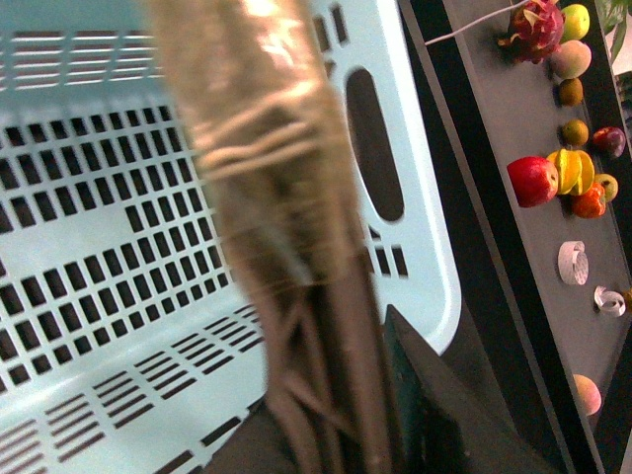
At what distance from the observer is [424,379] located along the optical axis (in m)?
0.073

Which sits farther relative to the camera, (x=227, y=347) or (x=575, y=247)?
(x=575, y=247)

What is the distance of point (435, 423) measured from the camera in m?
0.069

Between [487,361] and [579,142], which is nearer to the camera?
[487,361]

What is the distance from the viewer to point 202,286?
1.177 feet

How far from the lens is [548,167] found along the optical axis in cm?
71.3

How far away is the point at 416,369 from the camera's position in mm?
76

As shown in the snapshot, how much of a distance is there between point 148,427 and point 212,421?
0.136 feet

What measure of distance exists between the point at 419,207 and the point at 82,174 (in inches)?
10.10

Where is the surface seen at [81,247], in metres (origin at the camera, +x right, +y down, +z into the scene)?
(-0.180, 0.004, 0.301)

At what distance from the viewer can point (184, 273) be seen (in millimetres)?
349

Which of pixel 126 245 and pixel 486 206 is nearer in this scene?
pixel 126 245

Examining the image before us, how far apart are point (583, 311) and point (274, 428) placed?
43.94 inches

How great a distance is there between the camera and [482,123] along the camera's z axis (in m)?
0.561

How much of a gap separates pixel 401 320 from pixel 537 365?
0.654m

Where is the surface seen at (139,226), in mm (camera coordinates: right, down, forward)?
(-147, -13, 328)

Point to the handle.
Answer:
[286, 226]

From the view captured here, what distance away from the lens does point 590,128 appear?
3.515 feet
